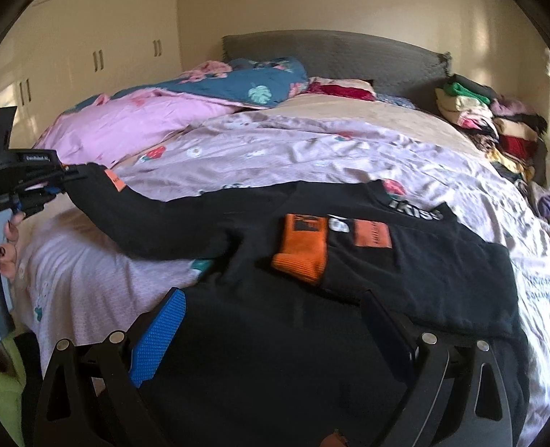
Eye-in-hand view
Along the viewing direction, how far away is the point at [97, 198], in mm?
201 millimetres.
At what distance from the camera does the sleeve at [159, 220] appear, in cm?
27.4 centimetres.
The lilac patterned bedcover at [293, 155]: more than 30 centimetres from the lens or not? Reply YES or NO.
YES.
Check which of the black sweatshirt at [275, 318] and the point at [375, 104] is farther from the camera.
The point at [375, 104].
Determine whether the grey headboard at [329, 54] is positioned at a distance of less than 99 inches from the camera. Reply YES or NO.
YES.
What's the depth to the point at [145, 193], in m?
0.350 metres.
